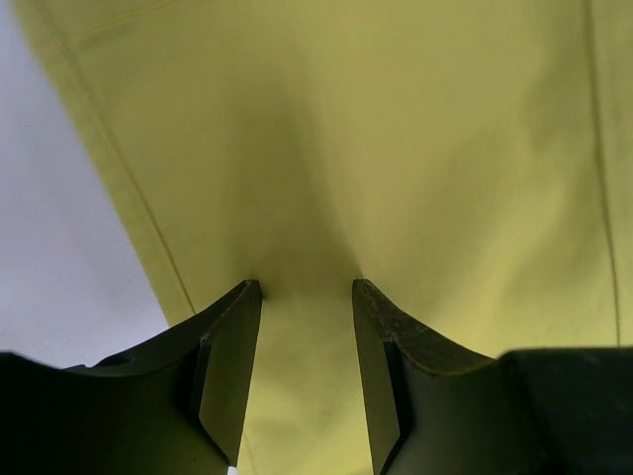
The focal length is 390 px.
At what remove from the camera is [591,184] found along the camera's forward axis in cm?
15.9

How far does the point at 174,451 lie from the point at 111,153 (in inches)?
4.00

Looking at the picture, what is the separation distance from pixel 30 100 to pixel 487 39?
0.509 ft

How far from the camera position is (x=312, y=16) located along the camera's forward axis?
123mm

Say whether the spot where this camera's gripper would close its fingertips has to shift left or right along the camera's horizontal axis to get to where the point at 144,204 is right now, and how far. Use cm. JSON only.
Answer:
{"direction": "left", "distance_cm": 5.6}

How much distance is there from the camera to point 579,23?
138 millimetres

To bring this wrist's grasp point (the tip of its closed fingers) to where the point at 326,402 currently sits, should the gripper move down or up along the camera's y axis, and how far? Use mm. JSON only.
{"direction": "down", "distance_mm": 55}

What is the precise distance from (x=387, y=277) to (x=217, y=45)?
104mm

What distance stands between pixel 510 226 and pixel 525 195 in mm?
14

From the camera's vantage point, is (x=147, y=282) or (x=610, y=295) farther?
(x=610, y=295)

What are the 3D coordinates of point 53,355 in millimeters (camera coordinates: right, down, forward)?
(-107, 45, 155)

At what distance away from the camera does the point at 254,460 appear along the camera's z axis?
0.177 meters

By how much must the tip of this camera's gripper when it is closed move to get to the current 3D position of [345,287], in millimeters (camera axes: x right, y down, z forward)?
(16, 2, 7)

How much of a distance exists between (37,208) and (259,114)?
0.086 metres

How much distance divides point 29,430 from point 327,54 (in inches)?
4.94

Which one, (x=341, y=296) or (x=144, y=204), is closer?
(x=144, y=204)

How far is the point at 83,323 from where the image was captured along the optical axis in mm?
150

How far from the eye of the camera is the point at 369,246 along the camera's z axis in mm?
152

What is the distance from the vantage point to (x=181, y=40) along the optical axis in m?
0.122

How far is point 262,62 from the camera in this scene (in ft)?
0.416

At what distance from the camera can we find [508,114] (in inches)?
5.83

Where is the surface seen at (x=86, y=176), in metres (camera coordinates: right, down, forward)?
(-0.080, -0.023, 0.132)

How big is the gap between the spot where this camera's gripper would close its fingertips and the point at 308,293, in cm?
0.7

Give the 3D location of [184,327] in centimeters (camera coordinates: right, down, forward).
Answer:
(-3.3, 2.1, 9.5)

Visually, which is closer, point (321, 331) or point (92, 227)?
point (92, 227)
